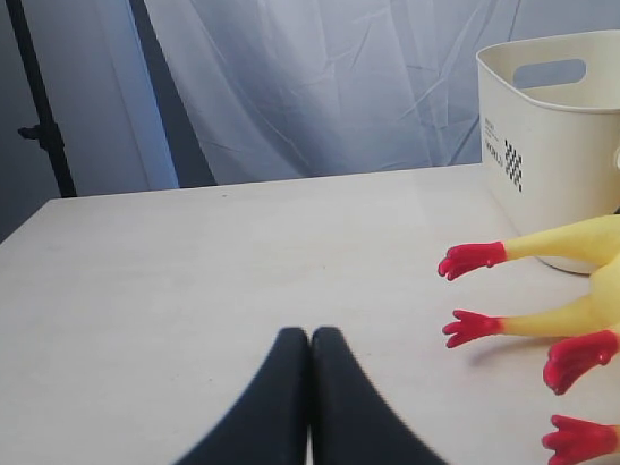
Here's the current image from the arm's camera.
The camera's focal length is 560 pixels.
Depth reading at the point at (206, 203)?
66.9 cm
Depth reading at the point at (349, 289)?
47.7 cm
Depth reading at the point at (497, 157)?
53.6 cm
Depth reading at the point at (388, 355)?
40.3 cm
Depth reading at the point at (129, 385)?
40.9 cm
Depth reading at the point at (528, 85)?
66.9 cm
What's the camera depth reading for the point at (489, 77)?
51.1 cm
